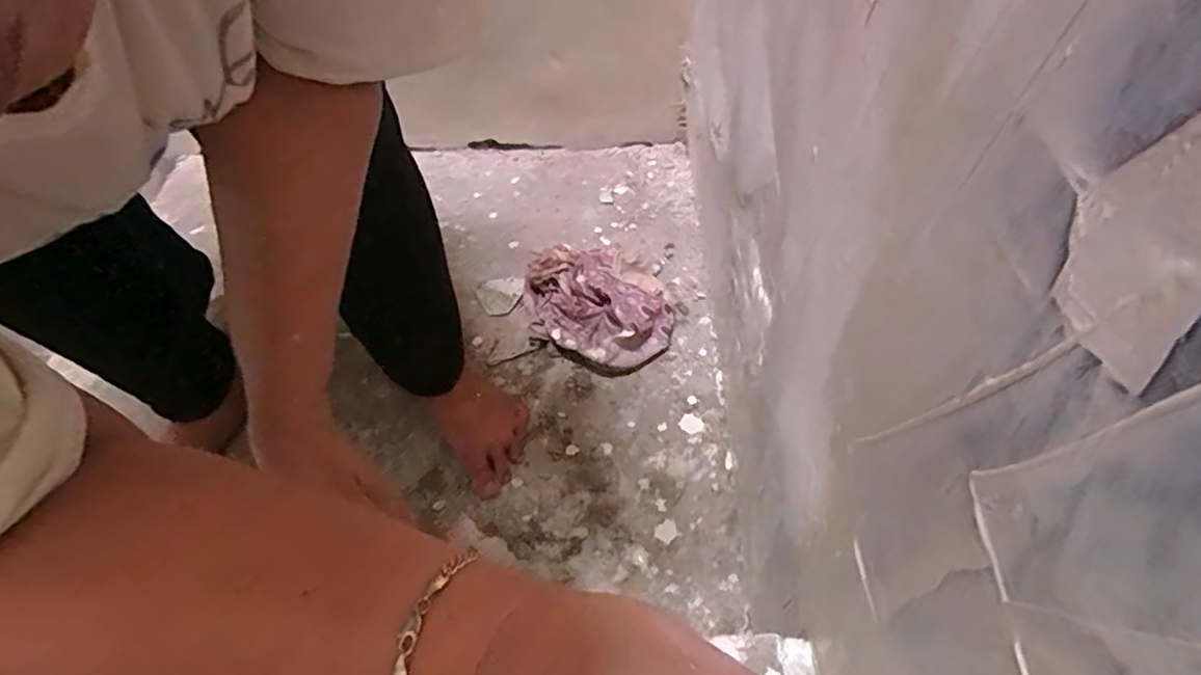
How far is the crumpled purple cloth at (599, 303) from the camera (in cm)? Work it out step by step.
Edge pixels: (528, 311), (674, 311)
Real size: about 18.9 cm
Size in pixels = 674 - 528 = 146 px
Focal length: about 600 px
Distance = focal length * real size / size in pixels = 600 * 18.9 / 146 = 77.7 cm
